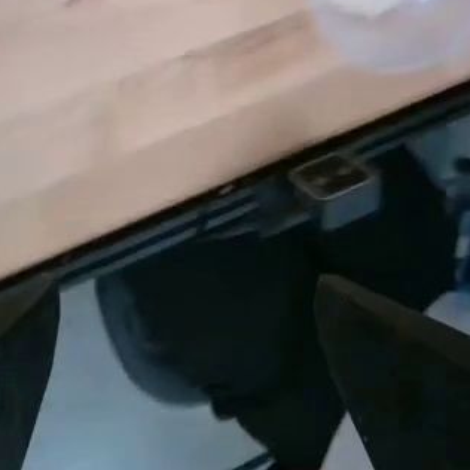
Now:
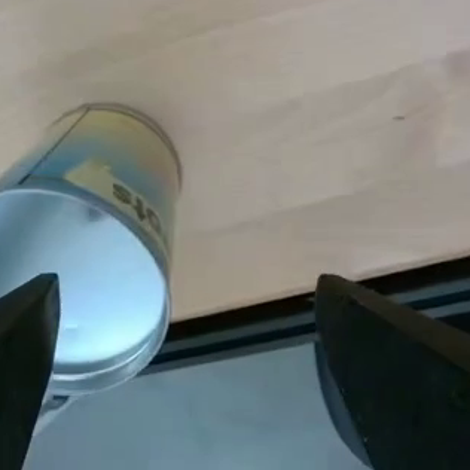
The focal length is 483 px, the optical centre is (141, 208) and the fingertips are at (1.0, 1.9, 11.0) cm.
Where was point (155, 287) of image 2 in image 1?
out of view
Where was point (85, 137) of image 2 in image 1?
out of view
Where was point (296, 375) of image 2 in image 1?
[84, 312]
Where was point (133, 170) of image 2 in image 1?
out of view
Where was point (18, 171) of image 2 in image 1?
out of view
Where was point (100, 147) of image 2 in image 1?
out of view
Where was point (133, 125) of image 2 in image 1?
out of view
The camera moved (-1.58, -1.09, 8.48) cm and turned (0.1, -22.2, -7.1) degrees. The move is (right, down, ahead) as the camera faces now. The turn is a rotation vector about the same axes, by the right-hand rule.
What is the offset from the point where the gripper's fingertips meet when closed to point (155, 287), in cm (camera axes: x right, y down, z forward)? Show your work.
In image 1: out of view, so can't triangulate
Estimated depth ≈ 13.1 cm
Right of the camera = (x - centre x) * depth / focal length = (155 - 141) * 13.1 / 483 = 0.4 cm
Down from the camera = (y - centre y) * depth / focal length = (287 - 208) * 13.1 / 483 = 2.1 cm
From the fingertips = (right, down, depth) - fingertips = (0.4, 2.1, 13.1) - (1.0, 1.9, 11.0) = (-0.6, 0.2, 2.1) cm
Between the fingers? no
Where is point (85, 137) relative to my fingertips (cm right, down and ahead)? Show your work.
In image 1: out of view, so can't triangulate
Estimated depth ≈ 16.5 cm
Right of the camera = (x - centre x) * depth / focal length = (85 - 141) * 16.5 / 483 = -1.9 cm
Down from the camera = (y - centre y) * depth / focal length = (137 - 208) * 16.5 / 483 = -2.4 cm
From the fingertips = (right, down, depth) - fingertips = (-1.9, -2.4, 16.5) - (1.0, 1.9, 11.0) = (-2.9, -4.3, 5.5) cm
Between the fingers? no
